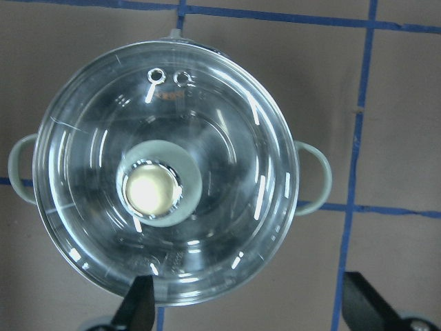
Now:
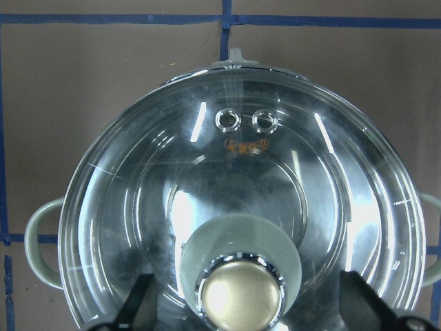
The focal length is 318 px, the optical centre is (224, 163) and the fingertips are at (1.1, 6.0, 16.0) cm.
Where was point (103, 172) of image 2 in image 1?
[69, 115]
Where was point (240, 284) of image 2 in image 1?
[154, 180]
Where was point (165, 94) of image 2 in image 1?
[116, 56]
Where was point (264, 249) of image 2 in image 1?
[176, 165]
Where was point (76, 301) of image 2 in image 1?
[44, 209]
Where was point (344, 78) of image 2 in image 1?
[275, 61]
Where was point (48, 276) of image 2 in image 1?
[26, 194]
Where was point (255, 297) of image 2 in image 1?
[162, 190]
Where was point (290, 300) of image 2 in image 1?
[192, 202]
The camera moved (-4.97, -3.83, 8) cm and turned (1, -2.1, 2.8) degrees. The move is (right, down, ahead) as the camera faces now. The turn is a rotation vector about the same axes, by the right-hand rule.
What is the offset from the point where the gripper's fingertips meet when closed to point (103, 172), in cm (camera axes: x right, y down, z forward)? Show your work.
In image 1: (69, 115)
Lens distortion: small
Without the rotation = (69, 115) rotated by (-1, 2.1, -2.8) degrees = (82, 129)
Disparity in y = 129 - 172 = -43 px
Pixels from centre = 129 - 163 = -34 px
Depth = (focal length * move down - pixels from centre * move ahead) / disparity = (318 * (-3.83) - (-34) * 8) / (-43) = (-1217.94 - (-272)) / (-43) = -945.94 / (-43) = 22.0 cm
Right of the camera = (x - centre x) * depth / focal length = (103 - 224) * 22.0 / 318 = -8.4 cm
Down from the camera = (y - centre y) * depth / focal length = (172 - 163) * 22.0 / 318 = 0.6 cm
From the fingertips = (right, down, depth) - fingertips = (-8.4, 0.6, 22.0) - (1.1, 6.0, 16.0) = (-9.5, -5.4, 6.0) cm
Between the fingers? no
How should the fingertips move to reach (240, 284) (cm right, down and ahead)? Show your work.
In image 1: (154, 180)
Lens distortion: small
Without the rotation = (154, 180) rotated by (-1, 2.1, -2.8) degrees = (167, 189)
Disparity in y = 189 - 284 = -95 px
Pixels from centre = 189 - 163 = 26 px
Depth = (focal length * move down - pixels from centre * move ahead) / disparity = (318 * (-3.83) - 26 * 8) / (-95) = (-1217.94 - 208) / (-95) = -1425.94 / (-95) = 15.0 cm
Right of the camera = (x - centre x) * depth / focal length = (240 - 224) * 15.0 / 318 = 0.8 cm
Down from the camera = (y - centre y) * depth / focal length = (284 - 163) * 15.0 / 318 = 5.7 cm
From the fingertips = (right, down, depth) - fingertips = (0.8, 5.7, 15.0) - (1.1, 6.0, 16.0) = (-0.3, -0.3, -1.0) cm
Between the fingers? yes
